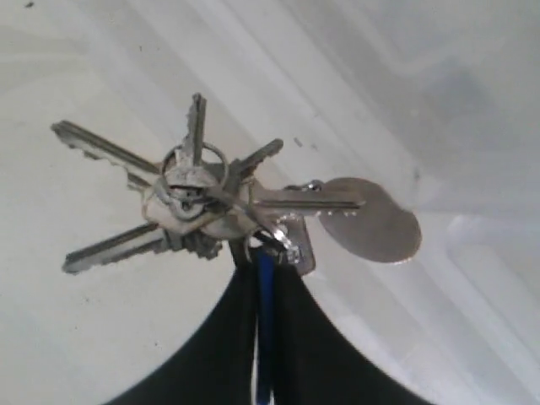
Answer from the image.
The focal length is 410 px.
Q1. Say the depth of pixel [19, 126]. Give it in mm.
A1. about 199 millimeters

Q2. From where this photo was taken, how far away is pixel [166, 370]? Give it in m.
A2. about 0.070 meters

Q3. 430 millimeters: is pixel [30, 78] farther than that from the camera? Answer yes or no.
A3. no

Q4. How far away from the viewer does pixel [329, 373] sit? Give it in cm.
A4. about 6.9 centimeters

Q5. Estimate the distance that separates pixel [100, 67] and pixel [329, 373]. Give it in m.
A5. about 0.190 meters

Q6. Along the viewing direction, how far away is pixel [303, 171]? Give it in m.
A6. about 0.229 meters

